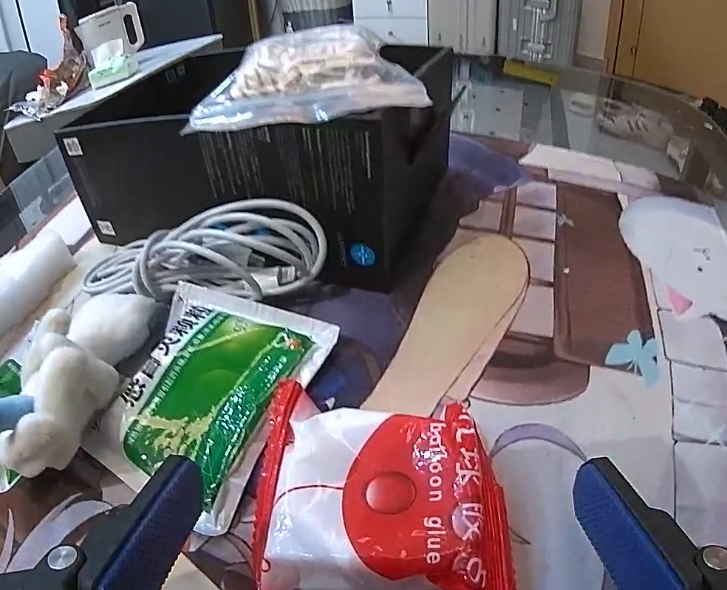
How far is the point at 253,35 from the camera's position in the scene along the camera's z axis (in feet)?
7.177

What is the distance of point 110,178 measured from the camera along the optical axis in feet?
0.631

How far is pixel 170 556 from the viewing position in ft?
0.260

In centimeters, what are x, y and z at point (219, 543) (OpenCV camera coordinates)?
(-4.3, 7.0, 11.2)

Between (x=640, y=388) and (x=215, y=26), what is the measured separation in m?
2.498

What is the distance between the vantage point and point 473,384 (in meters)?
0.148

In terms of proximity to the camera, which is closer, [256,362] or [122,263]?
[256,362]

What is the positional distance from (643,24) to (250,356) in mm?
2564

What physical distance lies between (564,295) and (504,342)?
4.0cm

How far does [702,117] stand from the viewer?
38.1 centimetres

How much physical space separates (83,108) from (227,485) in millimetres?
1173

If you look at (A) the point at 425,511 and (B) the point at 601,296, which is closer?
(A) the point at 425,511

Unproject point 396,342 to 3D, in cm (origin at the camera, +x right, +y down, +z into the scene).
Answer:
(1.2, 1.7, 16.4)

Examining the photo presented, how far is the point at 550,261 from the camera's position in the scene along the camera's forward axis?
19.3 centimetres

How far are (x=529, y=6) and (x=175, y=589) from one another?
2041 mm

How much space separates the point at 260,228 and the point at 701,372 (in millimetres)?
181

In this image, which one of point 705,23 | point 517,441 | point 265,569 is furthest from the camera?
point 705,23

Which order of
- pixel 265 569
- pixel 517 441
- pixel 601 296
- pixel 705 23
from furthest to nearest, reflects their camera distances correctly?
1. pixel 705 23
2. pixel 601 296
3. pixel 517 441
4. pixel 265 569

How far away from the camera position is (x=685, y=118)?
1.220 ft

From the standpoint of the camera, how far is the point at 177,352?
0.145 meters

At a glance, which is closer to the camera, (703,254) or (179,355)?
(179,355)

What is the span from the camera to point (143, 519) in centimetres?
7.4

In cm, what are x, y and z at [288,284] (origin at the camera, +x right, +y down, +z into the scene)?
(-2.8, -0.4, 17.0)
